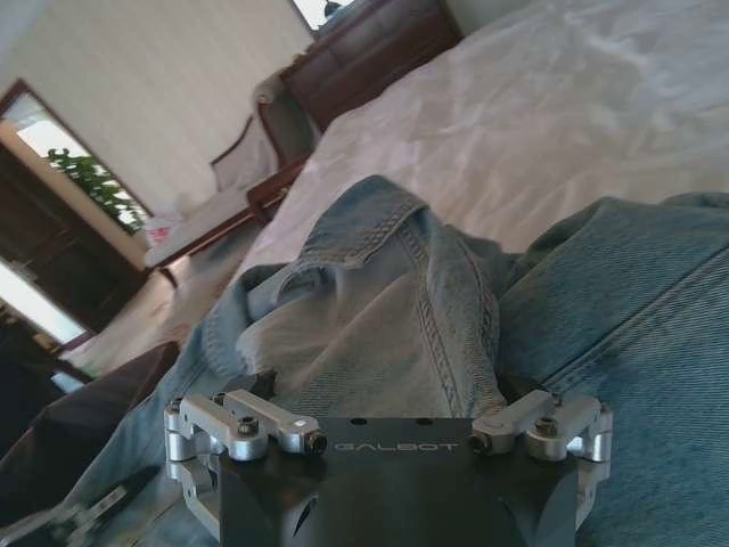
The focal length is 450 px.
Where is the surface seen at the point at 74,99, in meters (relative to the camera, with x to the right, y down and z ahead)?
(-2.405, -1.493, 3.720)

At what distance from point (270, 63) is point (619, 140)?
335.8cm

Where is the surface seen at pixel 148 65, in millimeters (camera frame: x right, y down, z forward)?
(-1674, -1676, 3503)

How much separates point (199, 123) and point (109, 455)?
3.807 metres

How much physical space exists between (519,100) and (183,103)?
138.89 inches

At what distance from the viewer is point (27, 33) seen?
136.12 inches

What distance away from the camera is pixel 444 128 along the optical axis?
0.897m

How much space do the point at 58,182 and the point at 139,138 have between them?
1303 mm

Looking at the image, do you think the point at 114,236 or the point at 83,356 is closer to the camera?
the point at 83,356

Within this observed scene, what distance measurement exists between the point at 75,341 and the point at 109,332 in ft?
2.058

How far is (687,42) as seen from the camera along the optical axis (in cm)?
58.2

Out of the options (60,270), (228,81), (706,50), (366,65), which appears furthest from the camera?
(60,270)

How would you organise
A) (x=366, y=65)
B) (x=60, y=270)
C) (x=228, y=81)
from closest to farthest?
(x=366, y=65)
(x=228, y=81)
(x=60, y=270)

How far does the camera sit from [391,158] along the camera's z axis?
3.084ft

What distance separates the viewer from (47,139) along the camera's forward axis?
14.327 ft

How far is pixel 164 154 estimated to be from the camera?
3.922m

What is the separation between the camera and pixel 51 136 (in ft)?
14.126

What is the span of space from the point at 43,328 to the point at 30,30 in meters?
2.617

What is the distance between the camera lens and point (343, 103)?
3028 millimetres

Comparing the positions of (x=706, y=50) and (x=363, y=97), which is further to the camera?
(x=363, y=97)

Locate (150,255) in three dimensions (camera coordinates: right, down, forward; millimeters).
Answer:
(-1747, -174, 3714)

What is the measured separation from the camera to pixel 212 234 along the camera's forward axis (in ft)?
11.637

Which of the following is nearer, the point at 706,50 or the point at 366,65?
the point at 706,50
